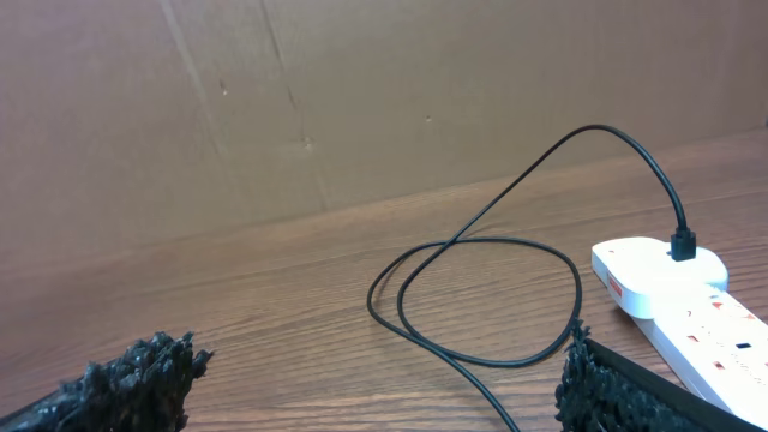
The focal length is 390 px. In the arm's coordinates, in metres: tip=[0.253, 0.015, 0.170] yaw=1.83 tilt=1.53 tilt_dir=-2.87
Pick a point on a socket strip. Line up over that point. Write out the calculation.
Socket strip: at (684, 305)
Going straight down, the gripper lands: below the picture
Offset right in the picture ≈ 0.184 m
Offset up in the picture ≈ 0.147 m
Picture right, in the arm's axes = (cos(yaw), sin(yaw)) = (cos(1.83), sin(1.83)) = (-0.256, 0.967)
Picture up, in the arm's axes = (-sin(yaw), cos(yaw)) = (-0.967, -0.256)
Move = offset right · picture right + offset up · picture up = 0.184 · (-0.256, 0.967) + 0.147 · (-0.967, -0.256) = (-0.189, 0.140) m
Target = tip + move = (0.253, 0.015) + (-0.189, 0.140) = (0.064, 0.155) m
Distance to move = √((-0.189)² + 0.140²) = 0.235 m
Already lined up (within 0.02 m)? 0.235 ≥ 0.02, so no
